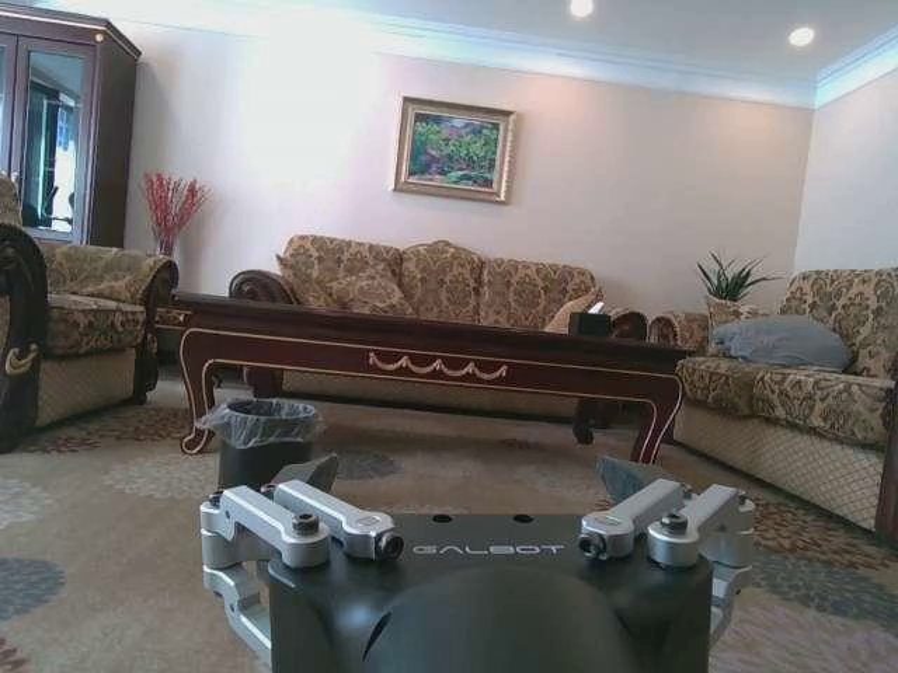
Could you tell me the width of the framed landscape painting?
A) 0.23 metres B) 0.79 metres C) 0.43 metres
=> B
which is deeper the black tissue box or the trash bin
A) the trash bin B) the black tissue box
=> B
What distance is there between the trash bin at (267,435) and the framed landscape painting at (456,146)?
A) 3.04 metres B) 5.12 metres
=> A
